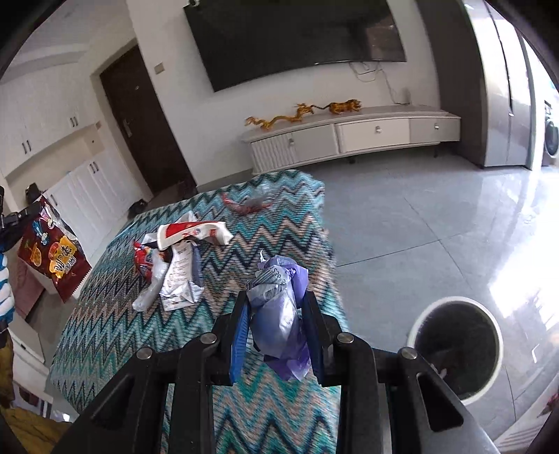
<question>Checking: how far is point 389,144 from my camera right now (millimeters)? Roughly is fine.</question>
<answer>Approx. 1318 mm.</answer>
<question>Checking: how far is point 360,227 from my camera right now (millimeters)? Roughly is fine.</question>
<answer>Approx. 983 mm.</answer>
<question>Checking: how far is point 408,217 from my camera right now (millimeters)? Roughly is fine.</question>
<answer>Approx. 936 mm.</answer>
